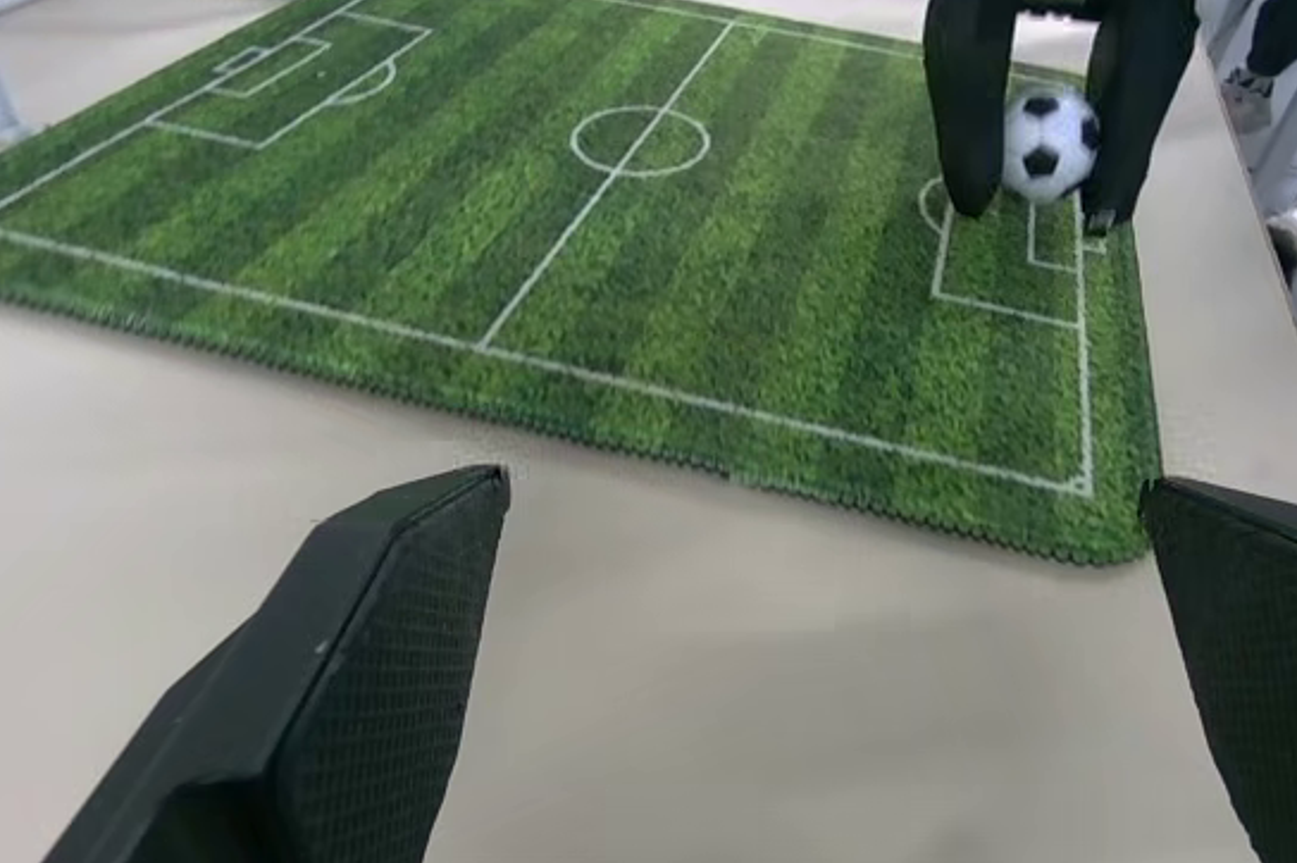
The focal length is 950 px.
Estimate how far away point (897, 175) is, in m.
0.224
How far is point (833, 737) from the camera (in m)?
0.118
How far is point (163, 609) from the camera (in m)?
0.123
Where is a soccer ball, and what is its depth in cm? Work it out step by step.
Location: (1052, 125)
Edges: (1051, 89), (1051, 201)
Span in pixels = 201 − 89 = 112 px
Physical span ≈ 2.4 cm
Depth = focal length × physical span ÷ span in pixels = 950 × 2.4 ÷ 112 = 20.4 cm
